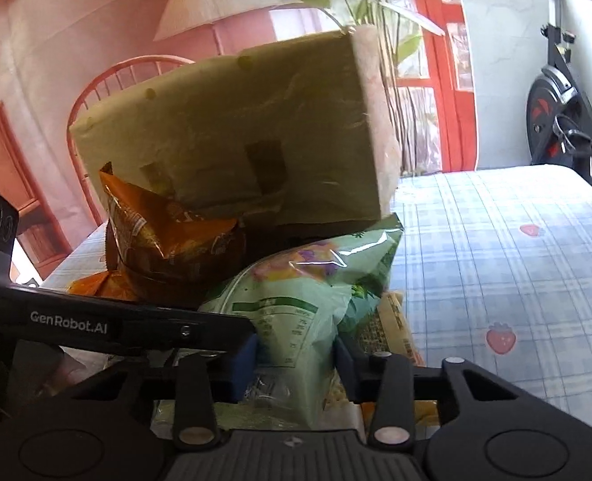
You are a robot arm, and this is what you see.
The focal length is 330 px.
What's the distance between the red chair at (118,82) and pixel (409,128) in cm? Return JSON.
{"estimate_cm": 58.6}
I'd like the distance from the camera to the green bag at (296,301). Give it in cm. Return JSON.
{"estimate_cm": 14.8}
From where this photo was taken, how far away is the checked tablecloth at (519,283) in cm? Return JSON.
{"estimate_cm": 23.8}
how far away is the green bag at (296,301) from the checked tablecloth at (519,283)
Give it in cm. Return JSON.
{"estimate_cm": 21.3}
